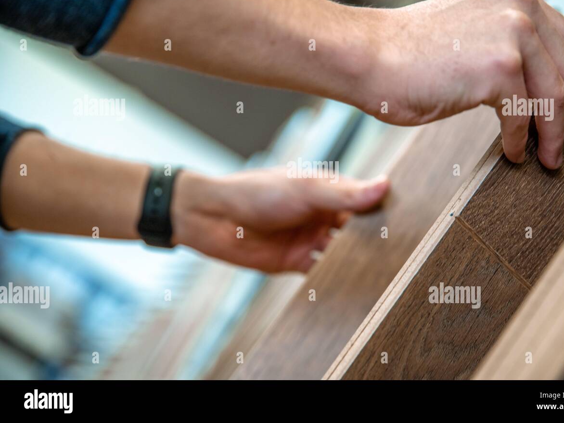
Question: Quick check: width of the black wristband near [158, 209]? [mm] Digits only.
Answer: 20

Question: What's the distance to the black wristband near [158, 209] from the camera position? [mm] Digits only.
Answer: 619

